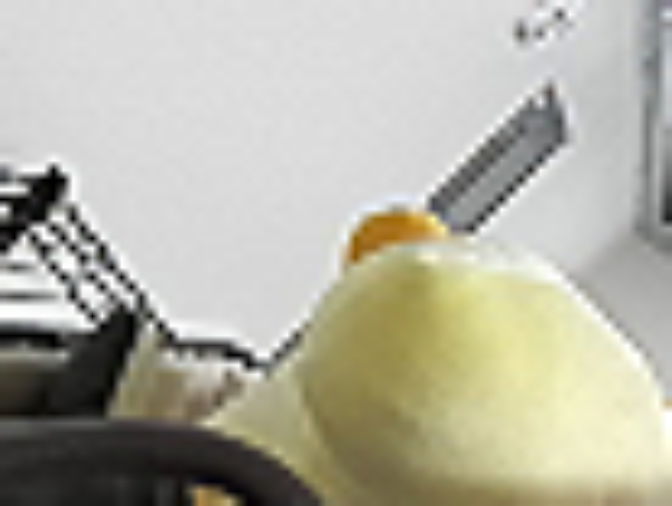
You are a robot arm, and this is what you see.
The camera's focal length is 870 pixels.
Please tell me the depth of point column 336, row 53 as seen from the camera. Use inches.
43.1 inches
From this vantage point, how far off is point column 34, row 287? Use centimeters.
98.5 centimeters
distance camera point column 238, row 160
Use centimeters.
112.3 centimeters
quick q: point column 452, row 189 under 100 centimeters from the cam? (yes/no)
no
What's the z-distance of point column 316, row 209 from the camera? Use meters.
1.480 meters
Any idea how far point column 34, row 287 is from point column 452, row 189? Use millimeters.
1223 millimeters
